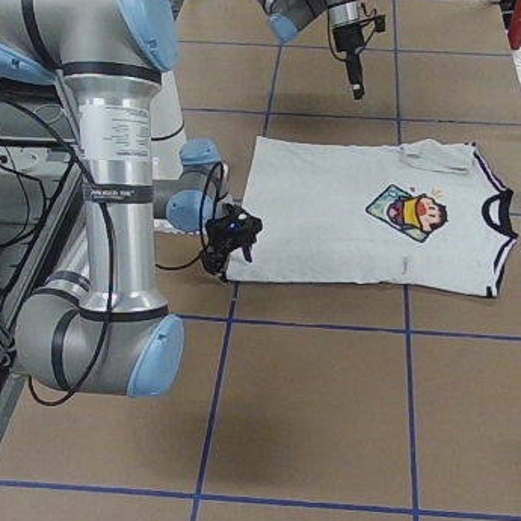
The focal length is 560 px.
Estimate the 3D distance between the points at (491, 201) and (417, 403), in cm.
65.3
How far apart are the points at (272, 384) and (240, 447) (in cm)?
15.2
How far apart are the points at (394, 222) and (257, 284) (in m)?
0.403
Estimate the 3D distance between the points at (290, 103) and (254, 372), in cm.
98.6
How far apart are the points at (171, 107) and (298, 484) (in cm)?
85.8
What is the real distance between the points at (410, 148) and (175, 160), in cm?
66.9
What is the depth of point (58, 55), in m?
0.656
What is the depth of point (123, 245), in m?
0.703
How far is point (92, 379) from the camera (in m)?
0.738
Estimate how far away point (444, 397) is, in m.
1.142
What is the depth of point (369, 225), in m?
1.429
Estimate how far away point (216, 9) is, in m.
2.085
